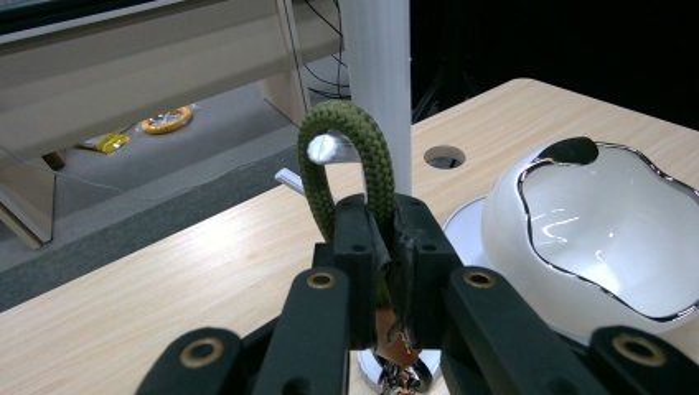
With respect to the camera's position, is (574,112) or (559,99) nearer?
(574,112)

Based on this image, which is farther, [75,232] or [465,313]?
[75,232]

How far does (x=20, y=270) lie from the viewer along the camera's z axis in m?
1.27

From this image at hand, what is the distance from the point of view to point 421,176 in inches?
16.30

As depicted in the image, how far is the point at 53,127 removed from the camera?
1.19m

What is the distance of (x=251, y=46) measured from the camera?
1.44 metres

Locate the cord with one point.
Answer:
(363, 152)

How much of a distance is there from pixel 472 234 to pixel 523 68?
1089 mm

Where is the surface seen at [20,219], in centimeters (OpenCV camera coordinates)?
(-117.0, 7.8, 126.3)

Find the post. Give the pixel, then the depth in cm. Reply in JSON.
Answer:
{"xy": [378, 74], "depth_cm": 10.8}

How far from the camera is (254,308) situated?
0.30 meters

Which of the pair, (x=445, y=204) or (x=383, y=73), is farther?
(x=445, y=204)

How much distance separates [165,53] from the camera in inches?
49.64

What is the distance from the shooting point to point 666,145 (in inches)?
15.98

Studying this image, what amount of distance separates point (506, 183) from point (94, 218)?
5.480ft

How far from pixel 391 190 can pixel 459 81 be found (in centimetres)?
142.3

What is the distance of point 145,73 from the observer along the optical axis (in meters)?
1.26

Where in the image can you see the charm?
(401,349)

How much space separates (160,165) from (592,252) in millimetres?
1812

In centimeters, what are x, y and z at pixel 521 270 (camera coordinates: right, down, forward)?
(10.3, 4.4, 21.4)
